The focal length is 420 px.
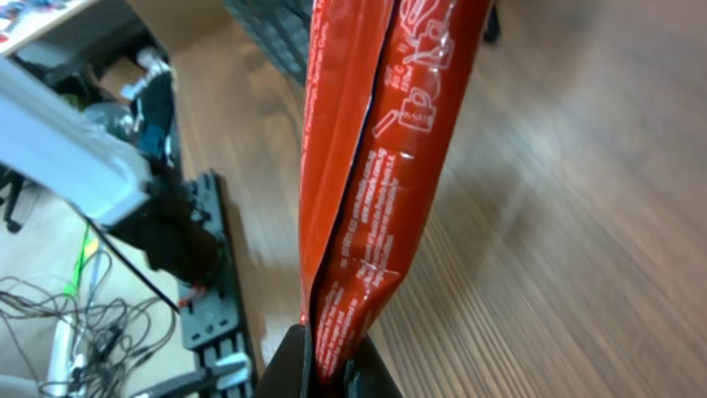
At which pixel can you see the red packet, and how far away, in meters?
(387,141), 0.066 meters

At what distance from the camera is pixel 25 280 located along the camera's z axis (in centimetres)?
203.9

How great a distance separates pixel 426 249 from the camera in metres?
0.430

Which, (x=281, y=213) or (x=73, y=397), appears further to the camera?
(x=73, y=397)

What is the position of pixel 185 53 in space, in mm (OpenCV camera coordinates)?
(-344, -296, 834)

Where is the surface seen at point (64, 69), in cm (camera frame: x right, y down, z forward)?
(-172.4, -77.1, 238.5)

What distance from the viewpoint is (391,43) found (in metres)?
0.062

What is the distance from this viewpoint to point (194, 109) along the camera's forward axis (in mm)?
712

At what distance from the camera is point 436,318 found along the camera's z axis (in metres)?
0.391

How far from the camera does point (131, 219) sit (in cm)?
36.1

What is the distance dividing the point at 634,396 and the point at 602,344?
3.8cm

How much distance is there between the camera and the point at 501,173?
1.460 ft

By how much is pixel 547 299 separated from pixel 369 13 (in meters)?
0.363

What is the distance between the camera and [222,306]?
17.66 inches

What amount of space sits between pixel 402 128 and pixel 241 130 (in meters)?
0.607

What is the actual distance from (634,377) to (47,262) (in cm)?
247.5

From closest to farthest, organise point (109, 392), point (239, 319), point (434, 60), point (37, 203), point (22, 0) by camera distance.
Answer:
point (434, 60)
point (239, 319)
point (109, 392)
point (22, 0)
point (37, 203)

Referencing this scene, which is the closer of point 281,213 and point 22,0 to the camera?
point 281,213
